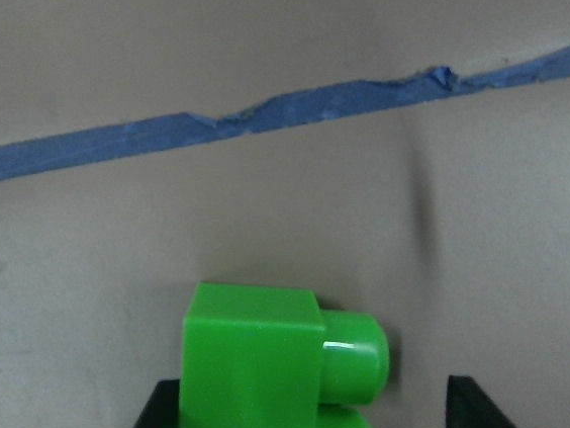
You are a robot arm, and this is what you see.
[request] From the camera, how far is point (132, 60) (millimeters)? Roughly is fine. Reply in plain English.
[reply] Roughly 140 millimetres.
[request] From the camera, how far is point (182, 179) (millimeters)? Roughly is fine. Reply in plain English.
[reply] Roughly 146 millimetres.
[request] From the camera, how far is point (330, 237) (millimeters)? Roughly is fine. Reply in plain English.
[reply] Roughly 152 millimetres.
[request] From the camera, how far is point (9, 177) (millimeters)? Roughly is fine. Reply in plain English.
[reply] Roughly 144 millimetres.
[request] From the camera, how far is point (88, 148) (millimeters)? Roughly is fine. Reply in plain English.
[reply] Roughly 143 millimetres.
[request] From the camera, how far is point (1, 81) (millimeters)? Roughly is fine. Reply in plain English.
[reply] Roughly 139 millimetres.
[request] Tell me the distance between the camera and point (216, 65). I need it in millimeters. Roughly is fine. Reply in plain English.
[reply] Somewhere near 142 millimetres.
